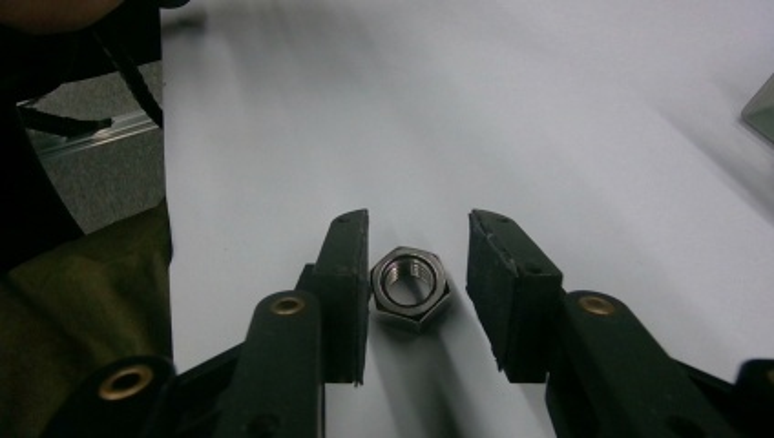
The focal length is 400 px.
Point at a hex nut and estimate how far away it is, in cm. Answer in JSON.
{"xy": [409, 261], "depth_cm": 11.0}
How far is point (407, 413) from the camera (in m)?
0.103
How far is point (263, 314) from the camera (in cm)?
6.5
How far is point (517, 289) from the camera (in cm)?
7.0
